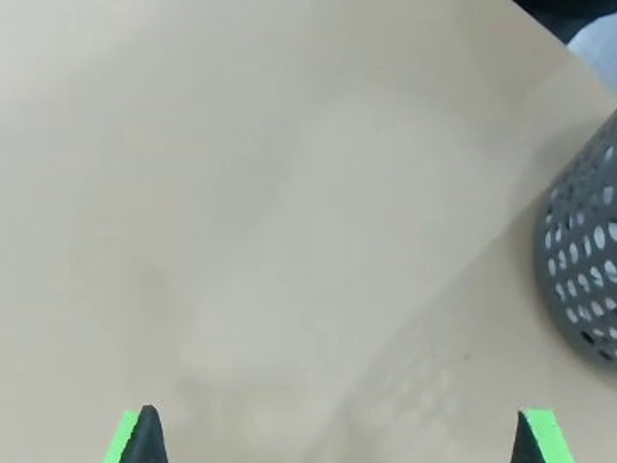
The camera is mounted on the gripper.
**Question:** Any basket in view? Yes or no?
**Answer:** yes

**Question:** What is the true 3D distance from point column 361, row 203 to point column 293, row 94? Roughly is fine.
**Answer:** 105 mm

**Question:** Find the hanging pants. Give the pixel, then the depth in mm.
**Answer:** not found

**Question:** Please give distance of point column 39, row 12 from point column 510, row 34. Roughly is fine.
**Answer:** 429 mm

